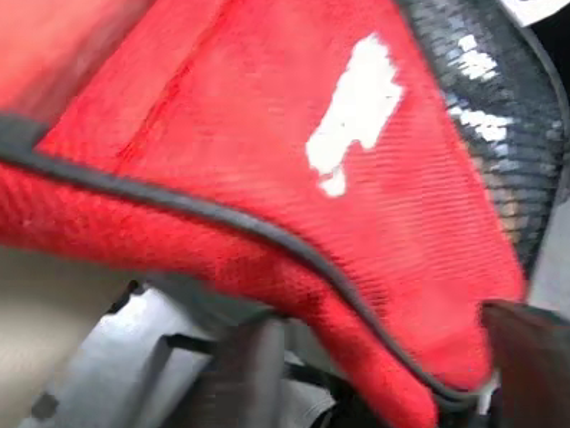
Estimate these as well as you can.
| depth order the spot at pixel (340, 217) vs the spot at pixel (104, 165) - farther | The spot at pixel (340, 217). |
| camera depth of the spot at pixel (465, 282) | 14.8 cm. |
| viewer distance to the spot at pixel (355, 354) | 11.1 cm. |
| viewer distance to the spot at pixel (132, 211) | 8.4 cm. |
